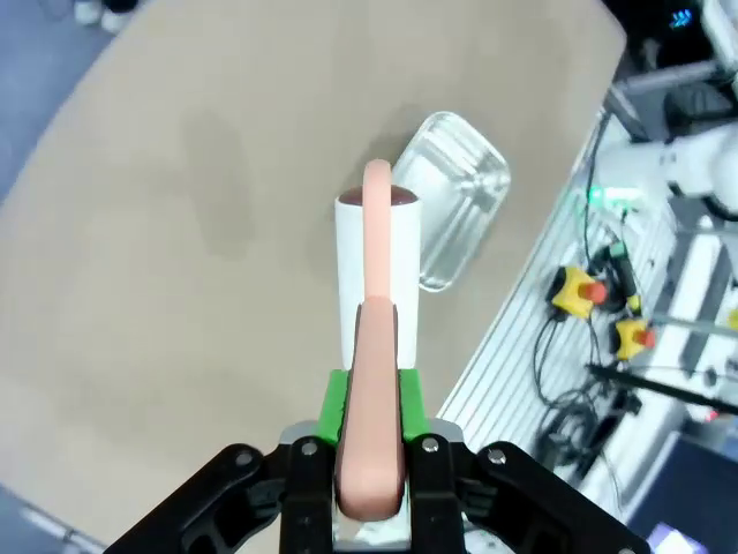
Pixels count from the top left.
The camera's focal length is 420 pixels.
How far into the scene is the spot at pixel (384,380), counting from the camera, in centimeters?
13.0 cm.

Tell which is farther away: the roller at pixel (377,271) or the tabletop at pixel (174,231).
The tabletop.

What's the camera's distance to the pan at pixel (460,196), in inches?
20.3 in.

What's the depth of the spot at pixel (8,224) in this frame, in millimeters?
341 mm.

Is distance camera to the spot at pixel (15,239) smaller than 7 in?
No.

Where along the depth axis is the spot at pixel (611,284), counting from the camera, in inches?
31.4 in.

